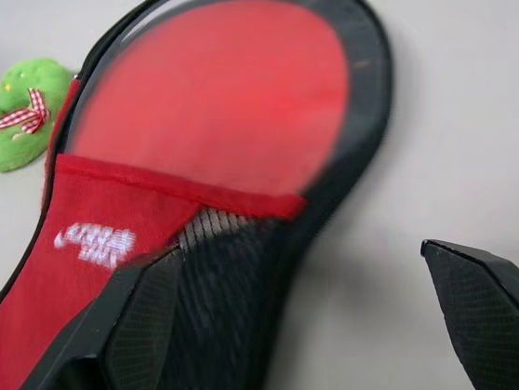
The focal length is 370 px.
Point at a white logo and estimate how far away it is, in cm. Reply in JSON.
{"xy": [106, 246], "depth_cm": 16.3}
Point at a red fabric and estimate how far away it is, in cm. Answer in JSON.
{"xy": [113, 213], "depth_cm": 17.0}
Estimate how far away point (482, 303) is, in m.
0.075
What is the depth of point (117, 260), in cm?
15.8
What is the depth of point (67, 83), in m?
0.236
